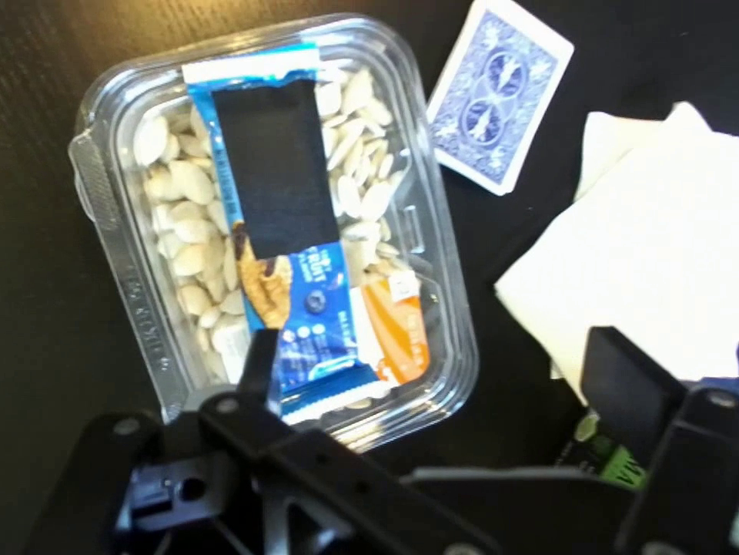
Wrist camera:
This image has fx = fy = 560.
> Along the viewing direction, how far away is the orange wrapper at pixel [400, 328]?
Approx. 26 centimetres.
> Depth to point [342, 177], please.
Approx. 25 centimetres.
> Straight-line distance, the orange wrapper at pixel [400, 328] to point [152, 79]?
Approx. 14 centimetres.
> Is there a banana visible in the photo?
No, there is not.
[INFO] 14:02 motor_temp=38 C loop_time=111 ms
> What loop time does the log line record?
111 ms
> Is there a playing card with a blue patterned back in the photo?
Yes, there is.
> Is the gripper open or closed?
It is open.
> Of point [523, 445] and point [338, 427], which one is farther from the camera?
Point [523, 445].
